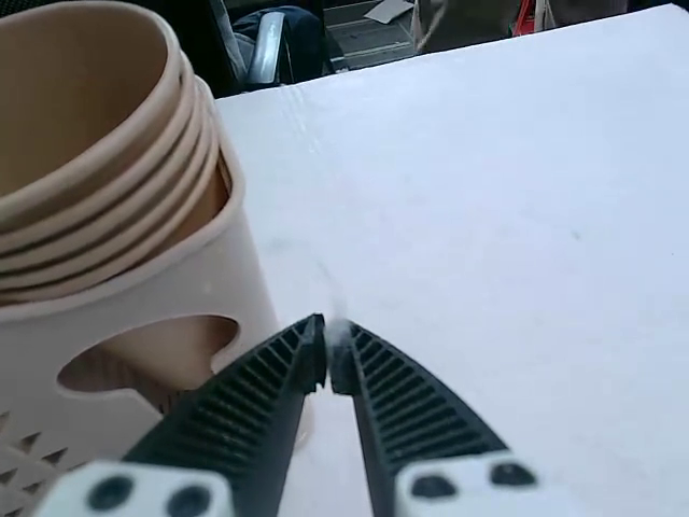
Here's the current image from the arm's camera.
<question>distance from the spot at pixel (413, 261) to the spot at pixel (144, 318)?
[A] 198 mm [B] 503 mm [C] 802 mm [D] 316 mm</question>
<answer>A</answer>
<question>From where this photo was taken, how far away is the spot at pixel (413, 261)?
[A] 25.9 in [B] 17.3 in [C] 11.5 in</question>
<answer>C</answer>
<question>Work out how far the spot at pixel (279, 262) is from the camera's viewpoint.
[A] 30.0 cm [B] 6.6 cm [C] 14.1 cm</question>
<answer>A</answer>
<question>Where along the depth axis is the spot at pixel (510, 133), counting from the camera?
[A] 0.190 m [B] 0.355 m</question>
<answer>B</answer>
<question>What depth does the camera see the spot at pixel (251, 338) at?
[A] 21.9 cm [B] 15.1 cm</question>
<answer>B</answer>
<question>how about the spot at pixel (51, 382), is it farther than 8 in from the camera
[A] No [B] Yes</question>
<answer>A</answer>
